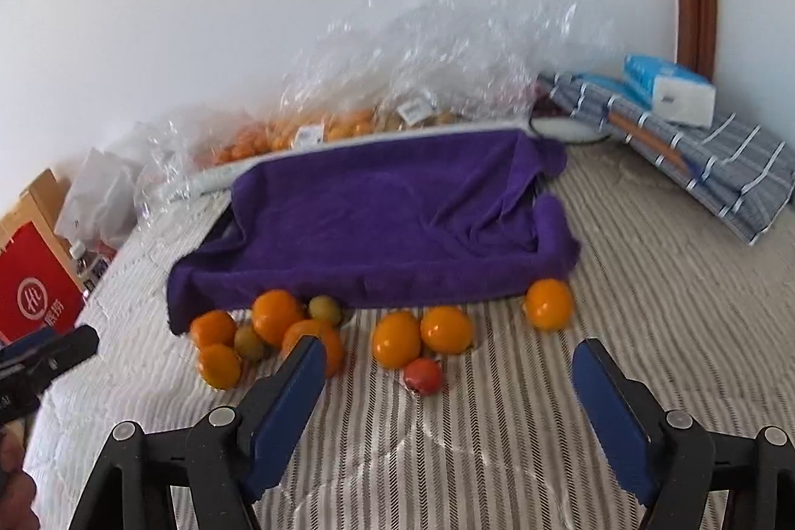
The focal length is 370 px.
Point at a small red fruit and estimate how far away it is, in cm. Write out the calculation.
Pixel: (422, 375)
Endpoints: (403, 383), (442, 370)
Size in pixels = sqrt((442 - 403)^2 + (383 - 370)^2) = 41 px
Physical size ≈ 2.5 cm
Depth = focal length * physical size / size in pixels = 370 * 2.5 / 41 = 22.6 cm
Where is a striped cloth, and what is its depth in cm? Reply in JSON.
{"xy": [735, 168], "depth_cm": 29.2}
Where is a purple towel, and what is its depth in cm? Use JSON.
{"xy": [426, 220], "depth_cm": 33.4}
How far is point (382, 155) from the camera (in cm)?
41.2
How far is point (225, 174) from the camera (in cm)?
44.8
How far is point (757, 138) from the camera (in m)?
0.347
